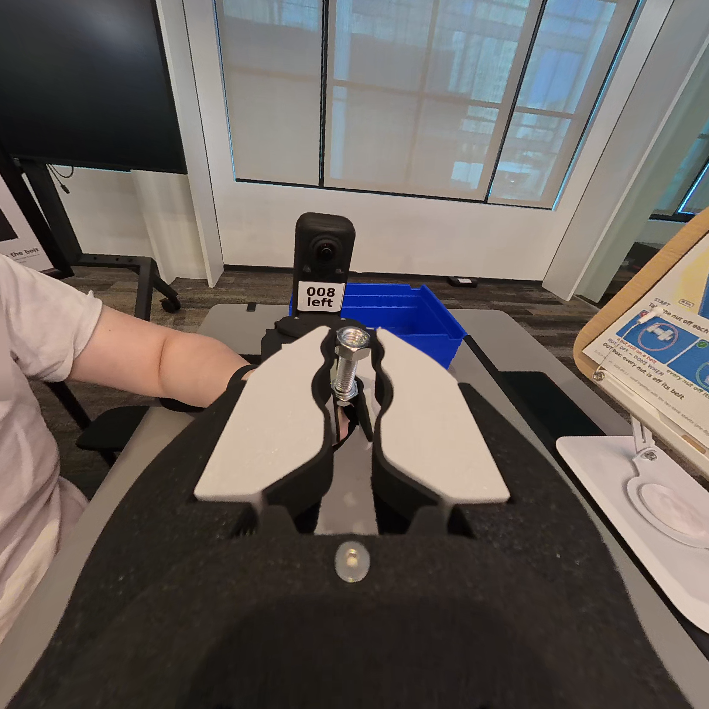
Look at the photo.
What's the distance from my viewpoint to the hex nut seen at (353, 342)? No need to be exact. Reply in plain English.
The distance between the lens and the hex nut seen at (353, 342) is 0.14 meters.

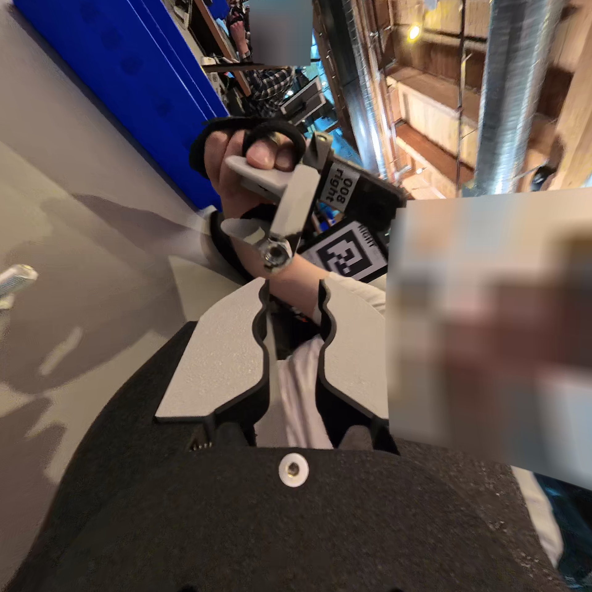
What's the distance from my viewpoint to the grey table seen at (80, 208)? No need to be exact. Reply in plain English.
The distance between the lens and the grey table seen at (80, 208) is 0.22 meters.

